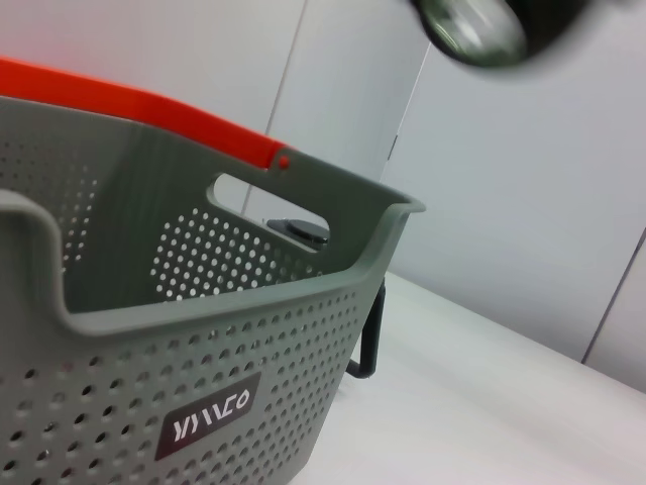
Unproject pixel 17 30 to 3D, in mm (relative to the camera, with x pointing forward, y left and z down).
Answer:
(396, 190, -138)

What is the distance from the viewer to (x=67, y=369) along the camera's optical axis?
0.592 feet

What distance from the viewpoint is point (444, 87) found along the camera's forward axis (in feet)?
3.15

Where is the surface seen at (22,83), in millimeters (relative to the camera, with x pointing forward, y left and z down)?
(394, 186, -104)

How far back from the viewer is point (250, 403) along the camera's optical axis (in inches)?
10.90

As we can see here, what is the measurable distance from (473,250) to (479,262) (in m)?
0.02

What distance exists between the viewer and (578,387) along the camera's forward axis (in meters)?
0.77

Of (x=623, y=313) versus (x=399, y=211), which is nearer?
(x=399, y=211)

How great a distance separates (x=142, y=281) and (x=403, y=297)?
18.82 inches

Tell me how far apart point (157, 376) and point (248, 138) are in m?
0.28

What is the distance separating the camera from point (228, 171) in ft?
1.53

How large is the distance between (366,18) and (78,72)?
423mm

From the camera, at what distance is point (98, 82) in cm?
43.7

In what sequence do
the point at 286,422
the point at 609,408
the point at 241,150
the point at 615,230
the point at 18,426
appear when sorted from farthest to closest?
the point at 615,230 > the point at 609,408 > the point at 241,150 > the point at 286,422 > the point at 18,426

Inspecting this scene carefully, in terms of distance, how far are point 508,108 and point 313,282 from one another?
74.2 cm

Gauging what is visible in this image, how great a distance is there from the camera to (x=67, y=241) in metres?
0.47

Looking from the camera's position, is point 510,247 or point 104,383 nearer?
point 104,383

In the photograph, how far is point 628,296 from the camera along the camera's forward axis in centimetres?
88.0

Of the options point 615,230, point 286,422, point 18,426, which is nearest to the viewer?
point 18,426

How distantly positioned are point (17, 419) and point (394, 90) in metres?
0.82

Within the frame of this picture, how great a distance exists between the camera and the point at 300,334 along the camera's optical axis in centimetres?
29.2

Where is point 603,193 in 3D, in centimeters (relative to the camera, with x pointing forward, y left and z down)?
(88.1, -40.6, -7.6)
